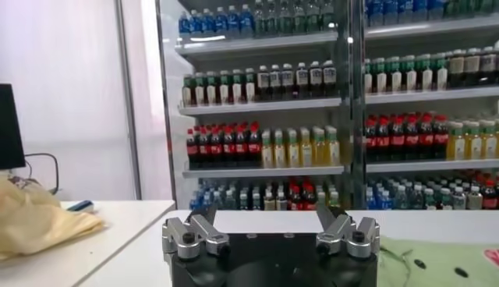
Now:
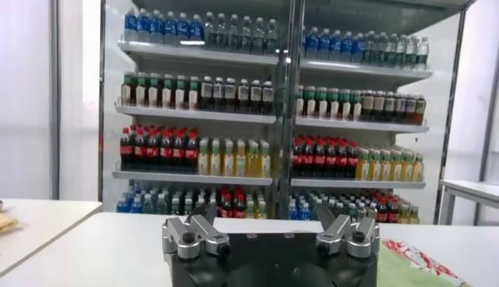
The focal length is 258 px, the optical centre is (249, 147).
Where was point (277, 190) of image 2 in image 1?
[351, 179]
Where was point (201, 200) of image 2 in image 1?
[269, 195]
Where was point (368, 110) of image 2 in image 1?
[457, 74]
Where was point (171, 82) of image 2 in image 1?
[227, 77]
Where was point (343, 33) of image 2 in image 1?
out of view
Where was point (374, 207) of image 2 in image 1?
[477, 192]
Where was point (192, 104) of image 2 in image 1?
[250, 96]
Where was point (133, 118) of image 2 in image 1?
[196, 118]
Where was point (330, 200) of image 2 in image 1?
[416, 186]
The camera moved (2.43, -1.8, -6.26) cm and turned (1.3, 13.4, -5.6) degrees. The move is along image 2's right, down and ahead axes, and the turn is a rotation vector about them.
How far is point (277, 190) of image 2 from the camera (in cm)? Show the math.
In image 1: (351, 179)
Lens distortion: small
Without the rotation = (351, 179) rotated by (-1.3, -13.4, 5.6) degrees = (283, 189)
Shift in x = 283 - 277 = 6 px, too small to triangulate
Depth by eye ≈ 143.5 cm
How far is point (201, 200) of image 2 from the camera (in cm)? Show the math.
In image 1: (269, 195)
Lens distortion: small
Without the rotation = (269, 195) rotated by (-1.3, -13.4, 5.6) degrees = (203, 200)
Shift in x = 203 - 201 = 2 px, too small to triangulate
Depth by eye ≈ 150.2 cm
